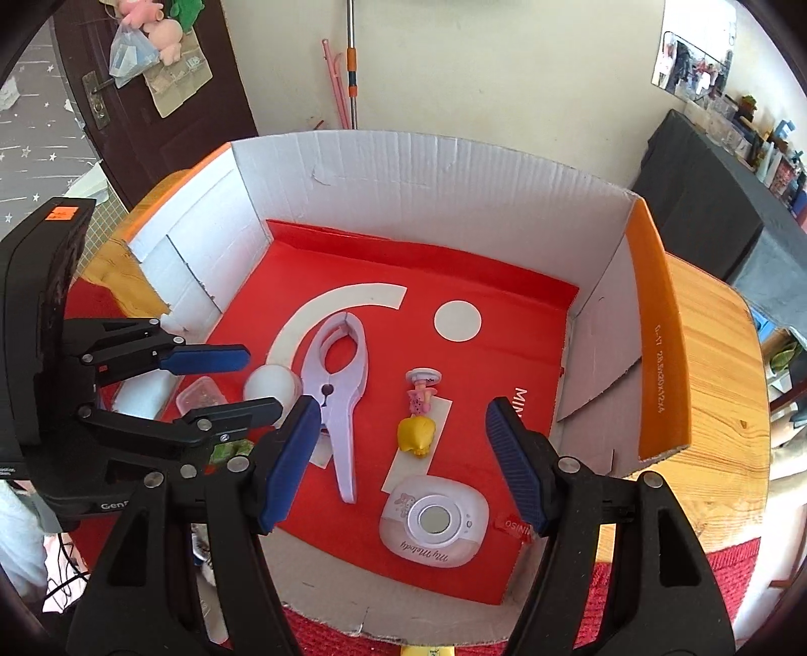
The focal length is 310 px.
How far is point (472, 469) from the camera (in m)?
0.16
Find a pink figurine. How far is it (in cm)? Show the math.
Location: (421, 379)
Edge pixels: (422, 368), (427, 412)
Apparent size = √((427 − 422)² + (412 − 368)²) = 44 px
Real size ≈ 2.6 cm
Depth = focal length × real size / apparent size = 310 × 2.6 / 44 = 18.3 cm
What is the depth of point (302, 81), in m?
1.02
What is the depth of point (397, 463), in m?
0.16
